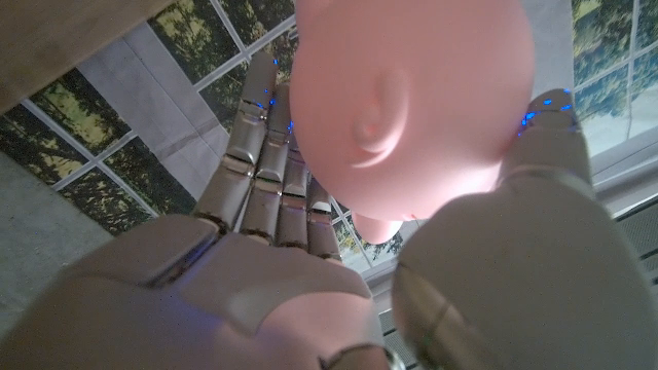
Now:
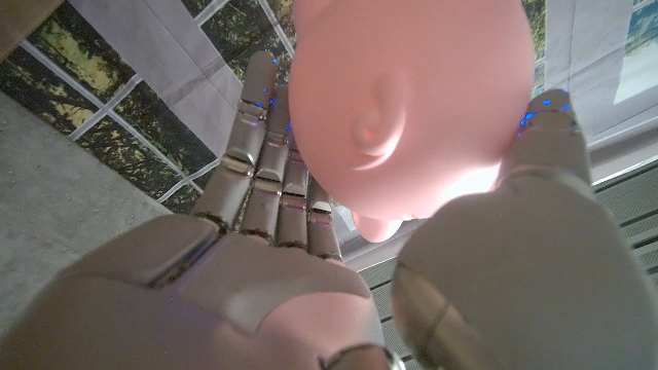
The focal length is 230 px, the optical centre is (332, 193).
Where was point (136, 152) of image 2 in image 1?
[120, 203]
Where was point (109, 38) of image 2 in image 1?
[110, 99]
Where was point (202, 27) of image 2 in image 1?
[200, 92]
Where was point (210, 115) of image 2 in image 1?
[200, 168]
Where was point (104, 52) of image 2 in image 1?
[103, 111]
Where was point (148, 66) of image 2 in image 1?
[144, 123]
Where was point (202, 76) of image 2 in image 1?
[195, 134]
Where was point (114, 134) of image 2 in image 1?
[100, 184]
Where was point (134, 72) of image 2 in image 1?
[129, 129]
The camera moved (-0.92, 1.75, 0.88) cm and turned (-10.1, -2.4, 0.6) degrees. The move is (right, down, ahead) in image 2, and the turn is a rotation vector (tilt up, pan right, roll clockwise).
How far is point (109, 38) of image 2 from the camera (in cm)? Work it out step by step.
Same point in image 1: (110, 99)
Lens distortion: small, but non-square pixels can throw off triangulation
Depth ≈ 40.0 cm
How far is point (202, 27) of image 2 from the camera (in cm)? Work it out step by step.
Same point in image 1: (200, 92)
Lens distortion: small, but non-square pixels can throw off triangulation
Depth ≈ 40.2 cm
